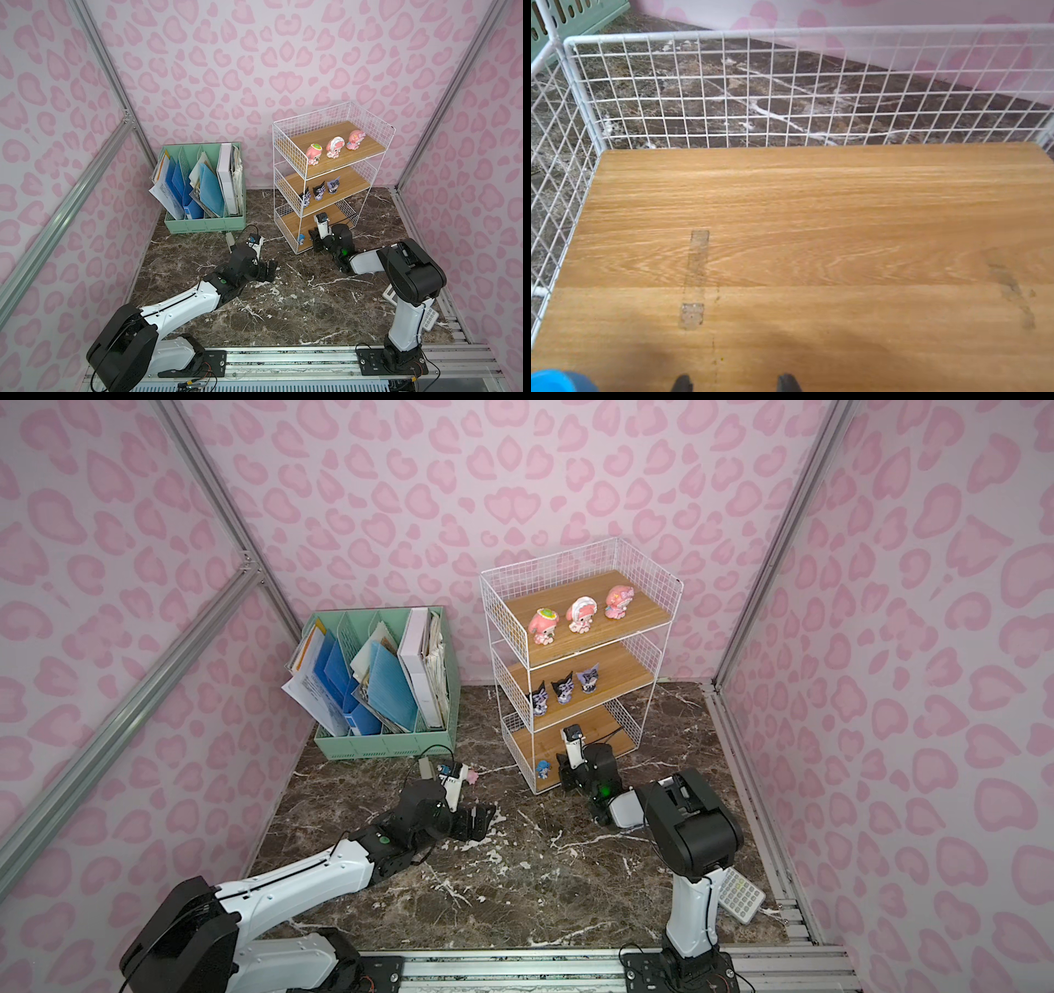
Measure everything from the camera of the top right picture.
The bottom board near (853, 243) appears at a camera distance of 18.3 centimetres.
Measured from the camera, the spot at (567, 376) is 8.7 centimetres away.
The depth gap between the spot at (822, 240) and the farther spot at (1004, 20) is 13.2 centimetres.
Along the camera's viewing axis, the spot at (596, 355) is 12.8 centimetres out.
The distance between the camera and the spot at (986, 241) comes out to 19.5 centimetres.
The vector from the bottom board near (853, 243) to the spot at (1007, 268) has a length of 7.5 centimetres.
